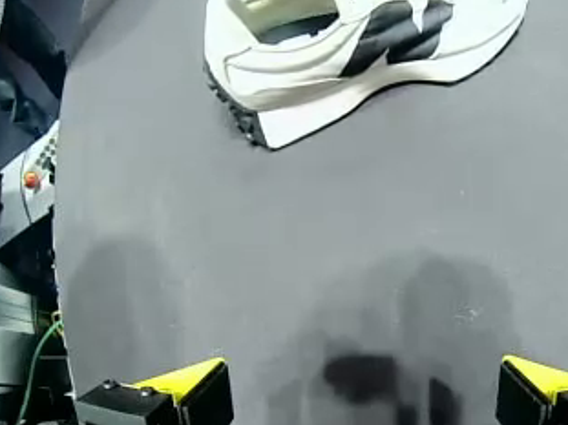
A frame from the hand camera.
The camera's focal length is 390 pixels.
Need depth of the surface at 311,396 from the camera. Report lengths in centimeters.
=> From the lens, the surface at 311,396 is about 23.1 centimeters away.
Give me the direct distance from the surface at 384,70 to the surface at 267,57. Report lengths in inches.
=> A straight line from the surface at 384,70 to the surface at 267,57 would be 3.6 inches long.
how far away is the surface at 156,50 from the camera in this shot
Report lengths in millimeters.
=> The surface at 156,50 lies at roughly 400 millimeters from the camera.
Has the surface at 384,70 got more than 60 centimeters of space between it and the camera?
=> Nope
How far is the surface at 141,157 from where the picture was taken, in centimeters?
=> The camera sees the surface at 141,157 at a depth of 34.4 centimeters.
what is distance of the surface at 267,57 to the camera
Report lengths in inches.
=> The estimated depth of the surface at 267,57 from the camera is 9.3 inches.
